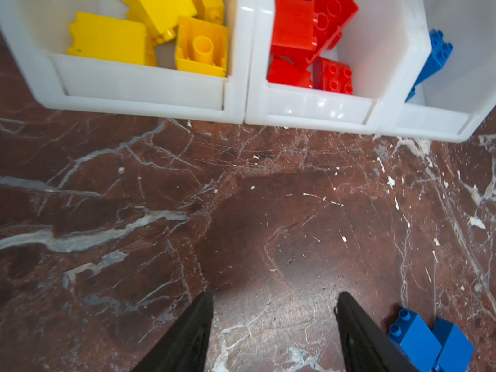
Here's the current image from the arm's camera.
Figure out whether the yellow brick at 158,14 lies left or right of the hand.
left
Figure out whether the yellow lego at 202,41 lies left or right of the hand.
left
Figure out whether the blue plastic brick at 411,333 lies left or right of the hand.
right
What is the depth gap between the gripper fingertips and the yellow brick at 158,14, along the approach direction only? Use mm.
104
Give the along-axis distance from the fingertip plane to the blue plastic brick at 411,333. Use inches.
2
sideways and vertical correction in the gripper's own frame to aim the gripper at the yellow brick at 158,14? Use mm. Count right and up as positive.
(-74, 119)
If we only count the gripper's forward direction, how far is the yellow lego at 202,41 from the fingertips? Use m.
0.11
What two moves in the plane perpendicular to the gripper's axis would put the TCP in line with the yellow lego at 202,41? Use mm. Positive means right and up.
(-49, 105)
